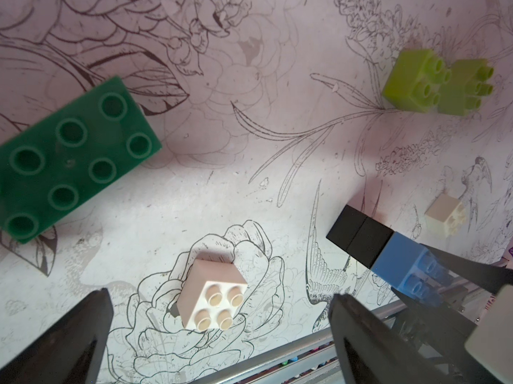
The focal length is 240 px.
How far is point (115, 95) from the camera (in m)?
0.085
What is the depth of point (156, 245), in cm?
13.7
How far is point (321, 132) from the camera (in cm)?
16.5
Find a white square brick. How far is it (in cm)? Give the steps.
Location: (211, 297)
Edge pixels: (183, 285), (238, 307)
Apparent size = sqrt((238 - 183)^2 + (307 - 285)^2) = 59 px
Actual size ≈ 3.5 cm
Distance = focal length * actual size / apparent size = 240 * 3.5 / 59 = 14.2 cm
